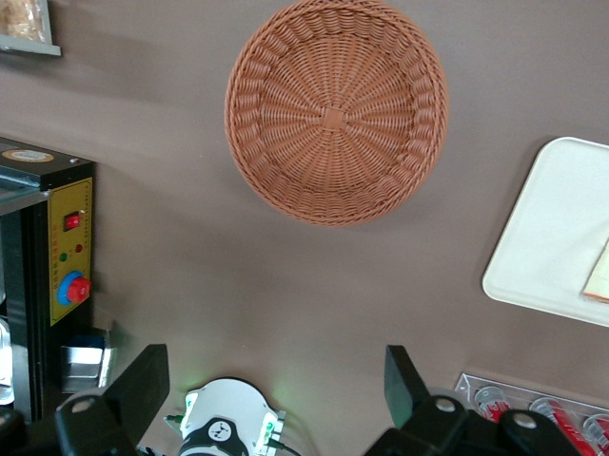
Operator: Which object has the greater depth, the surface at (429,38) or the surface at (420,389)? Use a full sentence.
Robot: Comparing how far the surface at (429,38) and the surface at (420,389) are from the camera, the farther is the surface at (429,38).
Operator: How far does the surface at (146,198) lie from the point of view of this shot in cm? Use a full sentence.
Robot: The z-distance from the camera to the surface at (146,198) is 60.4cm.
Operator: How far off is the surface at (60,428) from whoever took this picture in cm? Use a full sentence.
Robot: The distance between the lens and the surface at (60,428) is 9.6cm.
